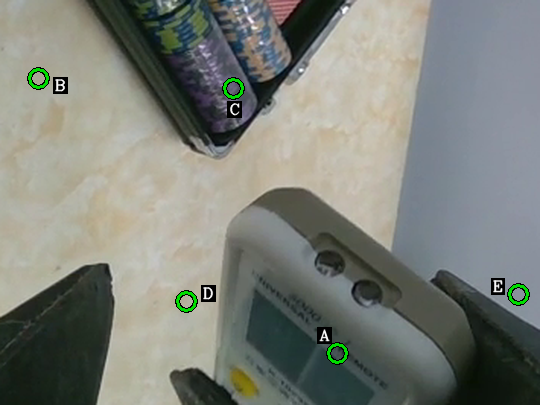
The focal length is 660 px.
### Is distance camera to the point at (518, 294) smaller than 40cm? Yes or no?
No.

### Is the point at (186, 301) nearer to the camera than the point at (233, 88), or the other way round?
point at (233, 88)

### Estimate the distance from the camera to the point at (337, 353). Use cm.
11.7

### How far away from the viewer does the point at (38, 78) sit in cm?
35.8

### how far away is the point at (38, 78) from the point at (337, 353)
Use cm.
29.4

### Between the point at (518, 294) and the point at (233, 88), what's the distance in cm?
44.9

